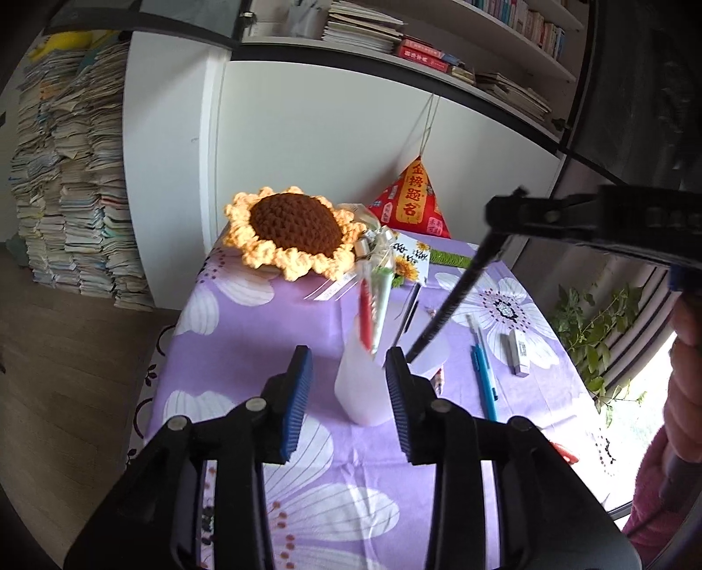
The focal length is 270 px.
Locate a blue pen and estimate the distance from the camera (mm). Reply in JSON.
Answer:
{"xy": [485, 382], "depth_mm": 277}

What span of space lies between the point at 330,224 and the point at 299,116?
35.7 centimetres

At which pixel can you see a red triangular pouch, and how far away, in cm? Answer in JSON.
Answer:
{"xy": [415, 202], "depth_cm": 57.1}

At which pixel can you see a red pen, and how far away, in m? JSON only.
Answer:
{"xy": [365, 316], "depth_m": 0.182}

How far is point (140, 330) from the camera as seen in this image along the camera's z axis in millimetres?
743

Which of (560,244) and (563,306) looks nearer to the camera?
(563,306)

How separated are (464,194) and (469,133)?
18.8cm

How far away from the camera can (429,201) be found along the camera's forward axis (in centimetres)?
57.2

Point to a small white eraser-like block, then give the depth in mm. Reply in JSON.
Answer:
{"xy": [518, 351], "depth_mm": 316}

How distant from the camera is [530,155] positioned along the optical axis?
633 mm

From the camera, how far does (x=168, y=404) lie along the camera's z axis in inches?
7.18

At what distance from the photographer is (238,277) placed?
1.084ft

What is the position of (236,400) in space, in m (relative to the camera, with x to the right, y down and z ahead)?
(-0.103, 0.102, 0.209)

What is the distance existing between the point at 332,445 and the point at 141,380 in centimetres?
79.2

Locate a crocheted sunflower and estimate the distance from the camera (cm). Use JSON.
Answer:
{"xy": [294, 237], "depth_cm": 32.5}

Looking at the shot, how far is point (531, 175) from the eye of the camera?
2.231 ft

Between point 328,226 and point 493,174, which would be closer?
point 328,226

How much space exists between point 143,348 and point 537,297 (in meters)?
1.434

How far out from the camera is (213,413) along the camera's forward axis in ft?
0.632

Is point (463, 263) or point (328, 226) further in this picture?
point (463, 263)

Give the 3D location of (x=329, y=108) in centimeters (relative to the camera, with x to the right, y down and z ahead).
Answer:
(-5.4, -40.8, 52.0)

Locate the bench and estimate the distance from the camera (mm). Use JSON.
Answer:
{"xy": [246, 333], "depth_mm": 269}

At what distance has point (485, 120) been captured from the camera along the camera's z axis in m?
0.562
